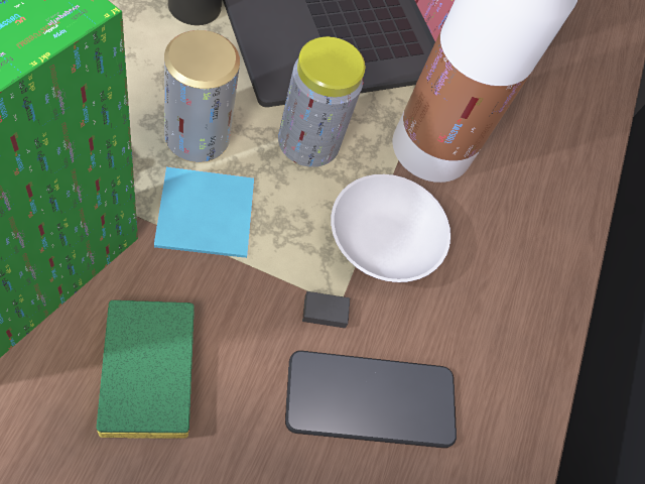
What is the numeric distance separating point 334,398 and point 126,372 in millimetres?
177

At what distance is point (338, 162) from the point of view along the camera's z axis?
755 mm

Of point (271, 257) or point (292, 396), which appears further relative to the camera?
point (271, 257)

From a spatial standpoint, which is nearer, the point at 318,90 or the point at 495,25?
the point at 495,25

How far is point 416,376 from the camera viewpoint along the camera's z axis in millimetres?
654

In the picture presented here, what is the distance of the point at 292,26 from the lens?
2.675 feet

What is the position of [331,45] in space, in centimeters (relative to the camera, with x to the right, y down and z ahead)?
(0.8, -17.6, 65.7)

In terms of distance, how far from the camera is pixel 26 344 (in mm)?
608

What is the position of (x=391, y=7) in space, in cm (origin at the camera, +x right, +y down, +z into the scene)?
(8.0, -27.4, 85.7)

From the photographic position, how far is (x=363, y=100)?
0.800 metres

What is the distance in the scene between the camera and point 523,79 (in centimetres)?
64.1

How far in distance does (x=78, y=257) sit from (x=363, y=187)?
0.280 m

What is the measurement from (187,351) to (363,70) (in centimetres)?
29.0

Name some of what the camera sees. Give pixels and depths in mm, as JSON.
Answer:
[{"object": "jar", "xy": [320, 101], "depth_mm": 650}, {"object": "block", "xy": [326, 310], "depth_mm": 661}, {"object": "can", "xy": [200, 94], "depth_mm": 626}, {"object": "bowl", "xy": [390, 228], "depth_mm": 725}]

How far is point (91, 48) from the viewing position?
0.423 m

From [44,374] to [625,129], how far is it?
26.63 inches

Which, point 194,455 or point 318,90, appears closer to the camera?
point 194,455

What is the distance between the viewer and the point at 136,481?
0.575 m
